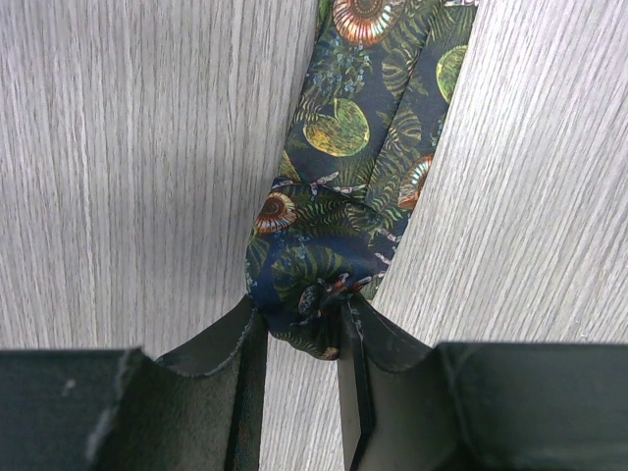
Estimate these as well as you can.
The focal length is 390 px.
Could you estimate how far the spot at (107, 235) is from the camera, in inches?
About 5.9 inches
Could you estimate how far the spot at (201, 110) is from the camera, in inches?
About 5.2 inches
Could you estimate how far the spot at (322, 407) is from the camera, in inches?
About 7.2 inches
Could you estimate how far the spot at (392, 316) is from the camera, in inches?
About 6.4 inches
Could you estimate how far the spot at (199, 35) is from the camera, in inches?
About 4.9 inches
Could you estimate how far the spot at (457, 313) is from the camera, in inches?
About 6.4 inches
